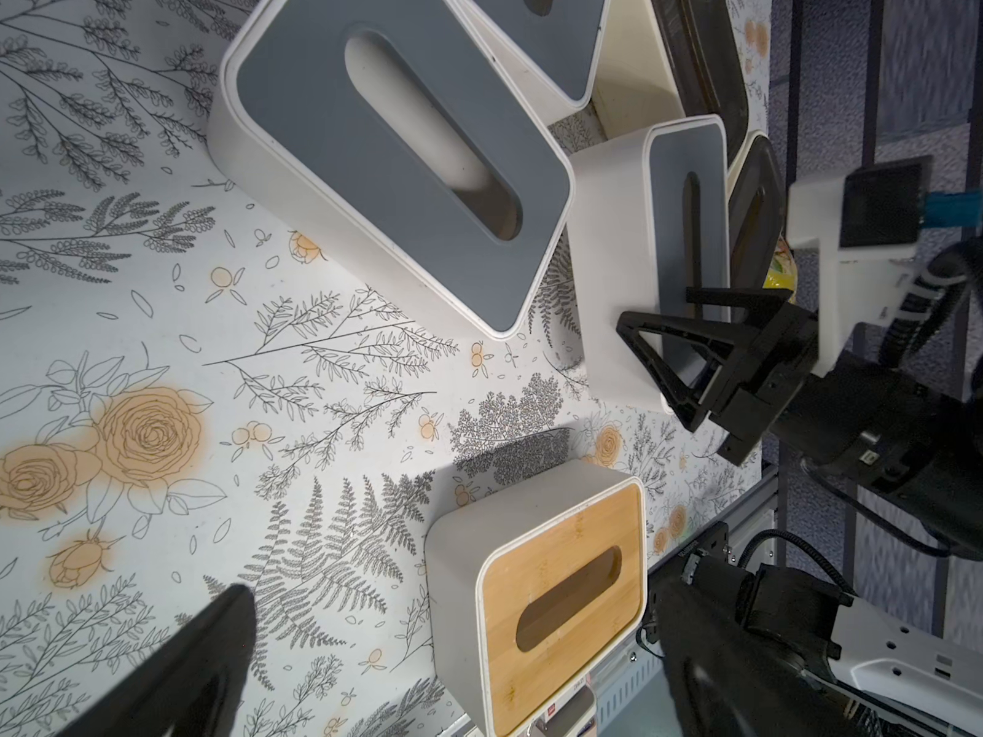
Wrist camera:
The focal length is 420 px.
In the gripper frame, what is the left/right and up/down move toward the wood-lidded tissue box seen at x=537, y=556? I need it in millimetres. right by 56 mm; down by 135 mm
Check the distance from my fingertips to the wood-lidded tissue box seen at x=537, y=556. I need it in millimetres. 192 mm
